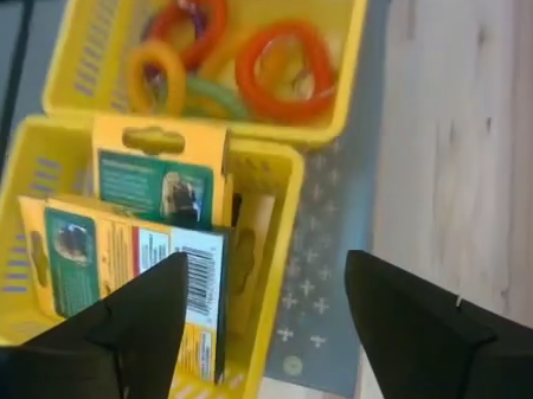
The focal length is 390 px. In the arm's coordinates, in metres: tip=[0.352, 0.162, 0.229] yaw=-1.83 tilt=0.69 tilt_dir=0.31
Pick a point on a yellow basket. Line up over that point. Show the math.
Yellow basket: at (111, 8)
Spot straight below the gripper: (329, 275)
Gap right in the picture ≈ -0.106 m
Gap up in the picture ≈ 0.150 m
Picture right, in the arm's axes = (cos(yaw), sin(yaw)) = (cos(-1.83), sin(-1.83)) = (-0.256, -0.967)
Picture up, in the arm's axes = (-sin(yaw), cos(yaw)) = (0.967, -0.256)
Move = gap right × picture right + gap up × picture up = -0.106 × (-0.256, -0.967) + 0.150 × (0.967, -0.256) = (0.172, 0.064) m
Goal = tip + move = (0.352, 0.162) + (0.172, 0.064) = (0.524, 0.226) m
Length of the move = √(0.172² + 0.064²) = 0.184 m
Lined up before moving (within 0.02 m)? 0.184 ≥ 0.02, so no
